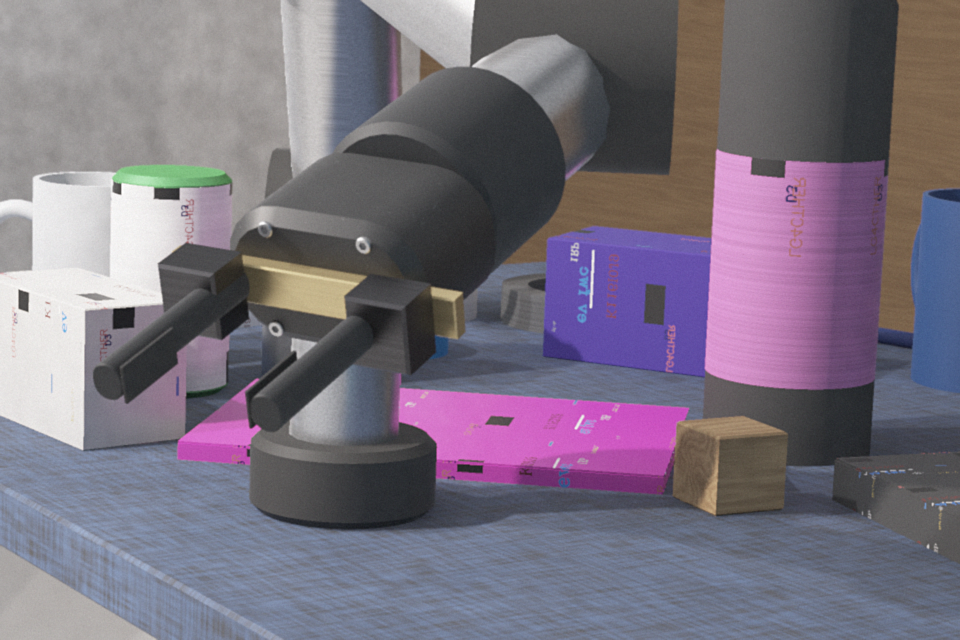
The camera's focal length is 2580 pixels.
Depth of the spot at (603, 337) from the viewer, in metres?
1.56
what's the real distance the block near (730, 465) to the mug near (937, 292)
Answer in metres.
0.36
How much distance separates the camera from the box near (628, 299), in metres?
1.55
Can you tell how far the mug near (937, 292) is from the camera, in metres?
1.52
